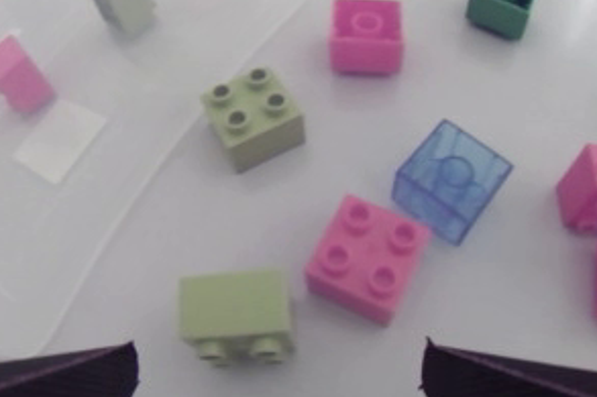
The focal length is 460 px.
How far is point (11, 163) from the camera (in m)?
0.202
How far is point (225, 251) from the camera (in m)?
0.171
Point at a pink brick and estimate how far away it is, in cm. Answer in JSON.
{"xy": [363, 261], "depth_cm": 14.3}
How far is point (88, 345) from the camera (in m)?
0.161
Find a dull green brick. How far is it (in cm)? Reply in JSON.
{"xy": [237, 322], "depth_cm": 12.7}
